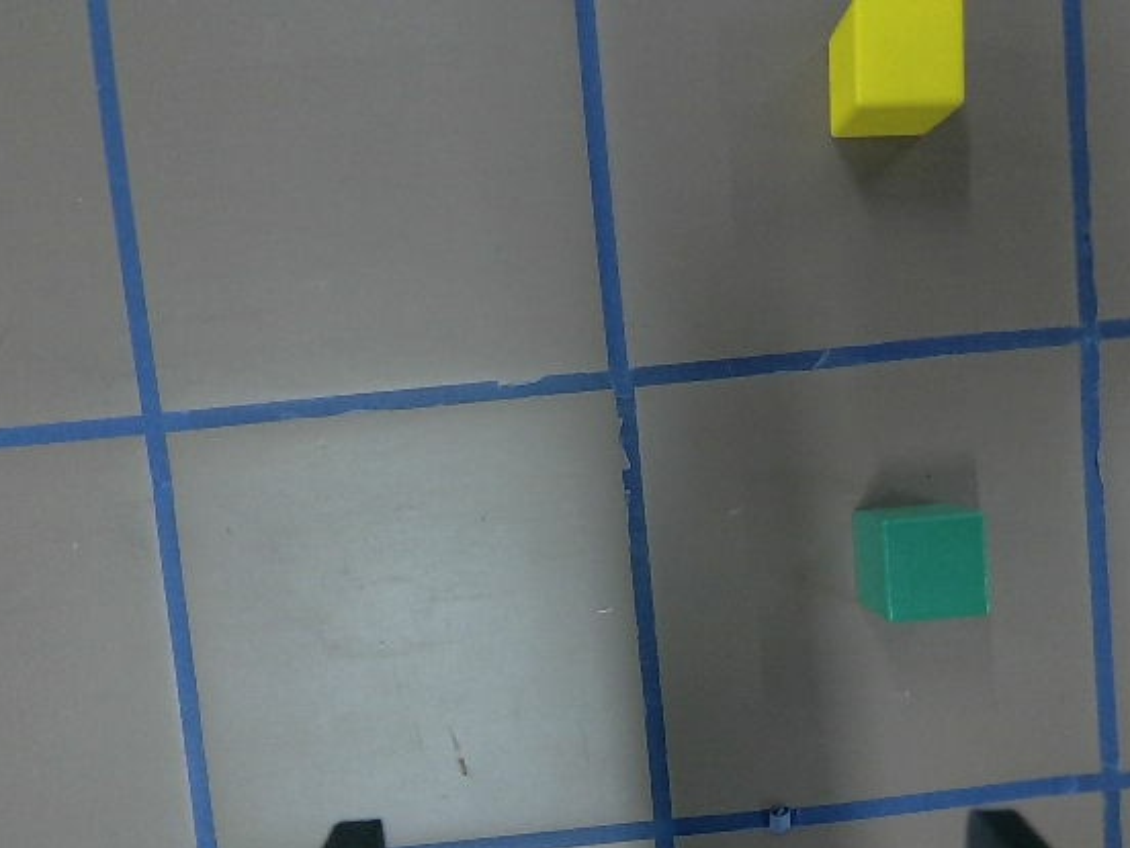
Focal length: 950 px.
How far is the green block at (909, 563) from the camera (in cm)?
44.2
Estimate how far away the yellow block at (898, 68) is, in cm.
43.6
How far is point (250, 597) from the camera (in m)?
0.488
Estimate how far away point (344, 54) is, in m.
0.467
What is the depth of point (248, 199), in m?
0.472
